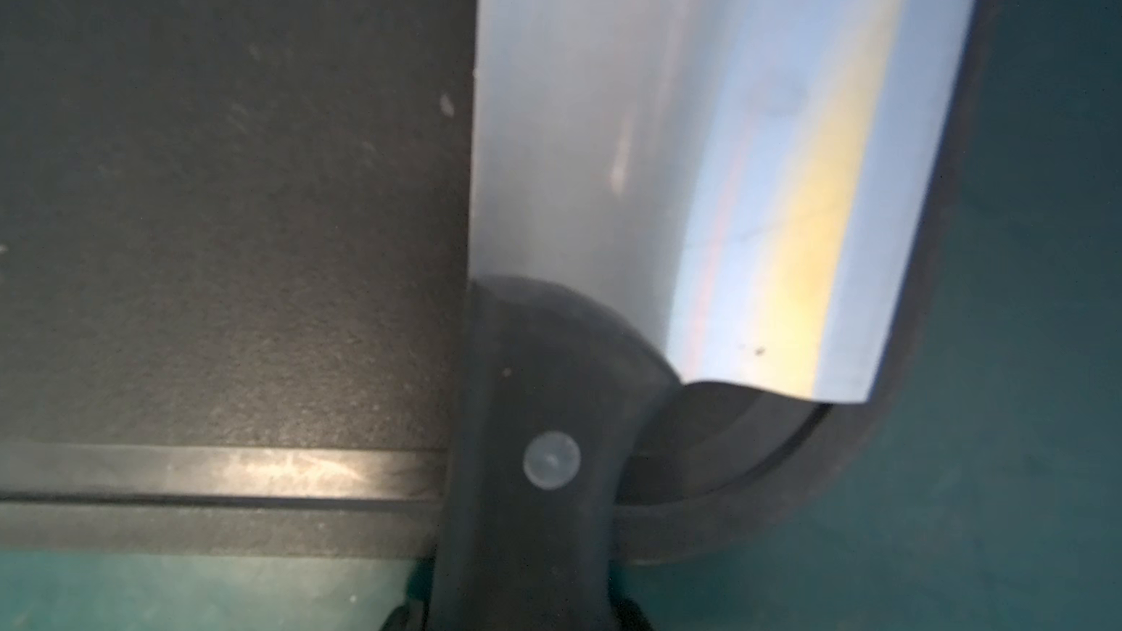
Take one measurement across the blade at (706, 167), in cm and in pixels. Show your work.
Actual size: about 6.9 cm
Endpoints: (474, 159), (929, 176)
Size in pixels = sqrt((929 - 474)^2 + (176 - 159)^2) = 455 px
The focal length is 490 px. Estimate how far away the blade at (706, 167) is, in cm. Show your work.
Distance from the camera = focal length * actual size / size in pixels = 490 * 6.9 / 455 = 7.4 cm
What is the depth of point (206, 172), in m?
0.075
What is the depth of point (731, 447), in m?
0.086
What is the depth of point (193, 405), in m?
0.084
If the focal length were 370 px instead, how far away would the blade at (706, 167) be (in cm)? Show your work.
Distance from the camera = focal length * actual size / size in pixels = 370 * 6.9 / 455 = 5.6 cm
